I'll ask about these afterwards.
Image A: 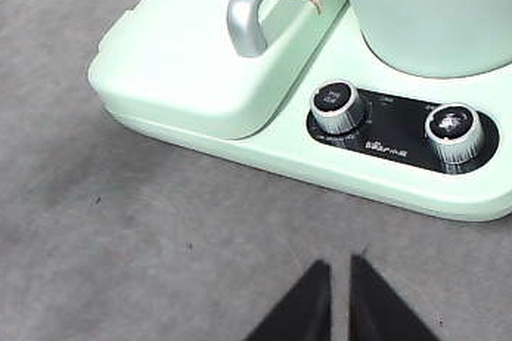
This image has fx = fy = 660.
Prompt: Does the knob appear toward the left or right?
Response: right

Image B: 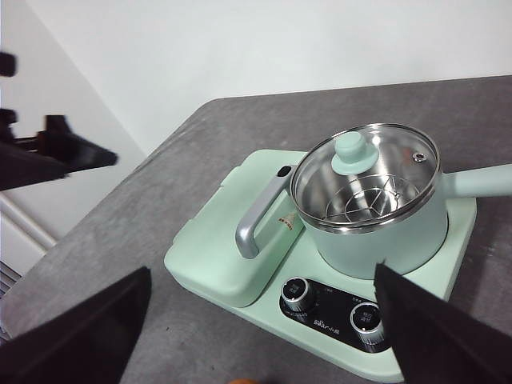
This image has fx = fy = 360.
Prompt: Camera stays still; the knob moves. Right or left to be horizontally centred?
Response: left

